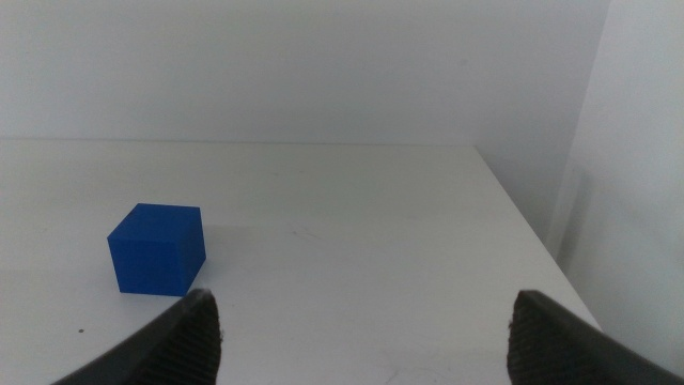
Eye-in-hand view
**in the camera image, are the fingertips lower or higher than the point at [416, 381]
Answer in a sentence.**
The fingertips are higher in the camera image.

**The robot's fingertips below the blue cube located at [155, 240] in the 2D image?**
Yes.

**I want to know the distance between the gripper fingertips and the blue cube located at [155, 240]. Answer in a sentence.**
The distance from the fingertips to the blue cube located at [155, 240] is 26.7 cm.

